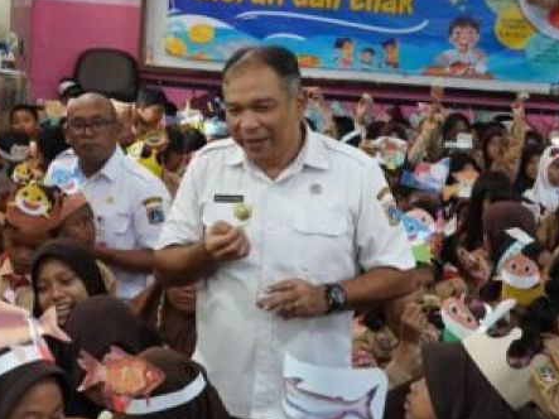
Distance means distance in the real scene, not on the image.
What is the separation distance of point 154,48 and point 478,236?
6984mm

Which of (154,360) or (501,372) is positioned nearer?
(154,360)

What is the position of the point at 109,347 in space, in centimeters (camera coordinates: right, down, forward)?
(-40, 33, 362)

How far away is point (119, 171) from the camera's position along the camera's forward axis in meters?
4.88

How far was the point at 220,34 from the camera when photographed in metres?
13.3

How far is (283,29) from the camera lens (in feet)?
43.7

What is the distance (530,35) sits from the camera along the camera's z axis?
43.3ft

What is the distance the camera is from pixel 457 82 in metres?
13.2

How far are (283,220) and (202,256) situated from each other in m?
0.19

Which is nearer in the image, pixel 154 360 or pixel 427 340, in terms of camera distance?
pixel 154 360

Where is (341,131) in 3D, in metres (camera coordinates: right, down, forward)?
(0.41, -0.52, 10.14)

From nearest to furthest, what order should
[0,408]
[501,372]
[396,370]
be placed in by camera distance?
[0,408] → [501,372] → [396,370]

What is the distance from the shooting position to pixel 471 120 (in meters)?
12.8

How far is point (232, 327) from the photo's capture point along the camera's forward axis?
134 inches

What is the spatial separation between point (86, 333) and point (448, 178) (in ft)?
15.1

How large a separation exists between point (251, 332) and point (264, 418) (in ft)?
0.62

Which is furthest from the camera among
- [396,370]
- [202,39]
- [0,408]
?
[202,39]

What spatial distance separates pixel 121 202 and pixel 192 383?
1749 mm

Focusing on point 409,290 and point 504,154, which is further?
point 504,154

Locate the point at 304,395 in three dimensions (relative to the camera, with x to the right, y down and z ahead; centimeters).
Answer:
(5, 34, 284)

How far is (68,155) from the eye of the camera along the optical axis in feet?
17.0

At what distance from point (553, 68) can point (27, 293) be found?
9.49 metres

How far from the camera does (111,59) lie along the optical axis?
13.2 meters
